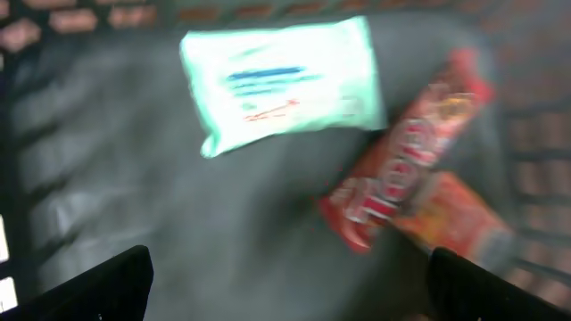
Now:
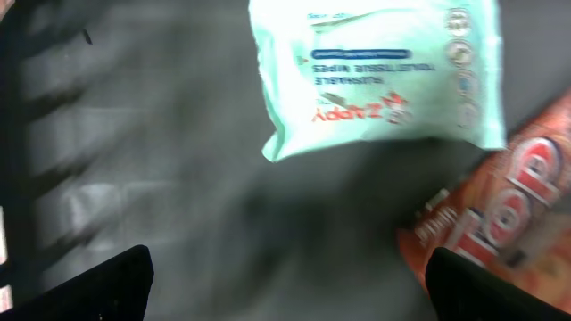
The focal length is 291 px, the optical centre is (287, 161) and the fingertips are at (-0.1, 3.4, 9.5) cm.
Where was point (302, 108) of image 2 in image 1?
[228, 115]
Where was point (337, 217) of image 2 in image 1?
[270, 194]
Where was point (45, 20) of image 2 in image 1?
[25, 76]
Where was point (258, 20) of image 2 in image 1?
[191, 57]
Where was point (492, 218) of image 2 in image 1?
[385, 181]
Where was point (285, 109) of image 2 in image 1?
[217, 117]
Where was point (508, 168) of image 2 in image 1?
[392, 144]
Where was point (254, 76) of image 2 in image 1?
[187, 100]
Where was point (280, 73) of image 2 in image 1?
[210, 92]
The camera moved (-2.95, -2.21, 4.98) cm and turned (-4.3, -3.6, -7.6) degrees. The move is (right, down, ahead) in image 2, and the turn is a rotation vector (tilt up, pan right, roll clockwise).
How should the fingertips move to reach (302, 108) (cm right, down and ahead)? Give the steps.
Same point in image 1: (228, 115)
Lens distortion: small
Without the rotation = (228, 115) rotated by (4.3, 3.6, 7.6) degrees = (254, 87)
Shift in x = 254 - 302 = -48 px
Pixels from centre = 254 - 287 = -33 px
Depth = (focal length · move right - pixels from centre · move ahead) / shift = (291 · (-2.95) - (-33) · 4.98) / (-48) = (-858.45 - (-164.34)) / (-48) = -694.11 / (-48) = 14.5 cm
Right of the camera = (x - centre x) · depth / focal length = (302 - 287) · 14.5 / 291 = 0.7 cm
Down from the camera = (y - centre y) · depth / focal length = (108 - 161) · 14.5 / 291 = -2.6 cm
Offset = (right, down, depth) - fingertips = (0.7, -2.6, 14.5) - (-0.1, 3.4, 9.5) = (0.8, -6.0, 5.0) cm
Is that point where the fingertips would close? no
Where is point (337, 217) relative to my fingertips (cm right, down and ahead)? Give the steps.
Same point in image 1: (270, 194)
Lens distortion: small
Without the rotation = (270, 194) rotated by (4.3, 3.6, 7.6) degrees = (286, 171)
Shift in x = 286 - 337 = -51 px
Pixels from centre = 286 - 287 = -1 px
Depth = (focal length · move right - pixels from centre · move ahead) / shift = (291 · (-2.95) - (-1) · 4.98) / (-51) = (-858.45 - (-4.98)) / (-51) = -853.47 / (-51) = 16.7 cm
Right of the camera = (x - centre x) · depth / focal length = (337 - 287) · 16.7 / 291 = 2.9 cm
Down from the camera = (y - centre y) · depth / focal length = (217 - 161) · 16.7 / 291 = 3.2 cm
Offset = (right, down, depth) - fingertips = (2.9, 3.2, 16.7) - (-0.1, 3.4, 9.5) = (3.0, -0.2, 7.2) cm
Is that point where the fingertips would close? no
